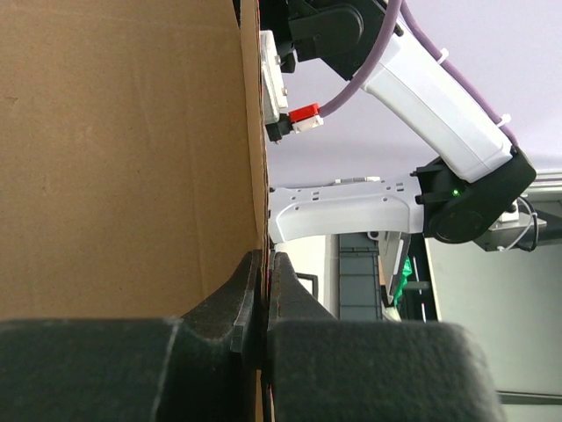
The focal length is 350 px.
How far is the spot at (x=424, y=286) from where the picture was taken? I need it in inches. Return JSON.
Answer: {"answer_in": 98}
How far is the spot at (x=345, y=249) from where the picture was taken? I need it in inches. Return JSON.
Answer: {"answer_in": 96}
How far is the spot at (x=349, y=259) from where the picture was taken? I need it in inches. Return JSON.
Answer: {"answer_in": 94}
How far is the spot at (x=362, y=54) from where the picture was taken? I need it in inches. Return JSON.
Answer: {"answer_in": 11}
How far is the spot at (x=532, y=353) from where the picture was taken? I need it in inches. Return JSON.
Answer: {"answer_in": 83}
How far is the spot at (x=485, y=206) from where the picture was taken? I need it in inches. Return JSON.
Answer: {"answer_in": 14}
